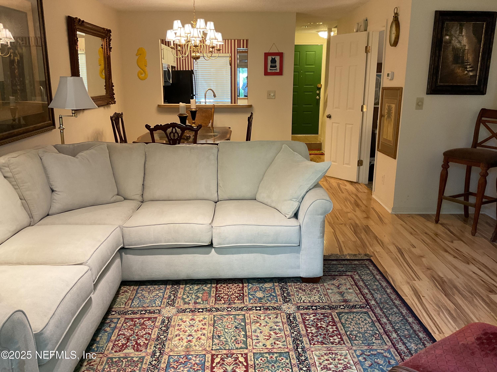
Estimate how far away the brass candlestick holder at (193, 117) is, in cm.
571.6
